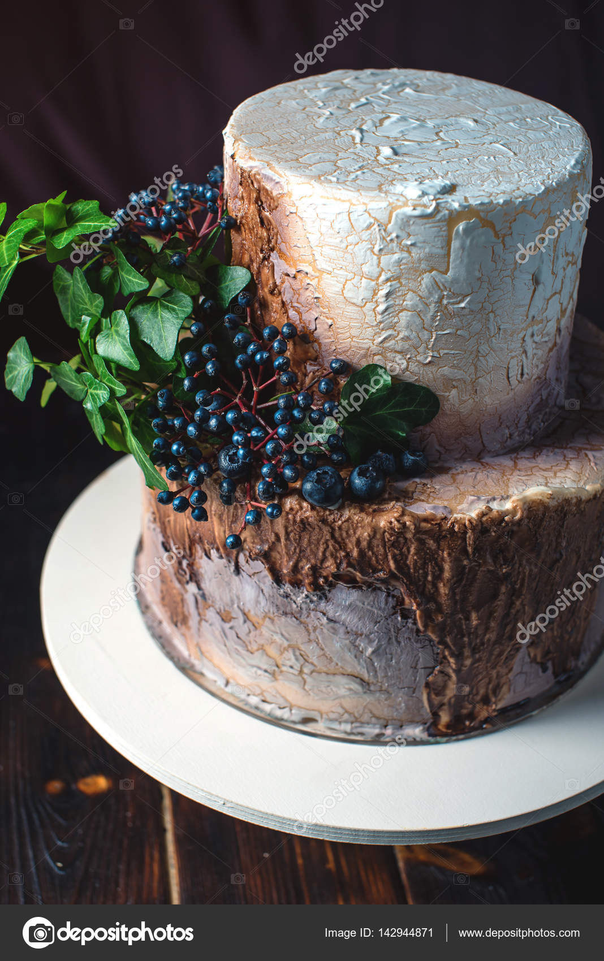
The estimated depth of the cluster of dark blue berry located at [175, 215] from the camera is 53.6 cm.
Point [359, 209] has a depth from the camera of 49.6 cm.
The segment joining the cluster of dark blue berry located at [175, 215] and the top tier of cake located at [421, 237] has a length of 11.6 cm.
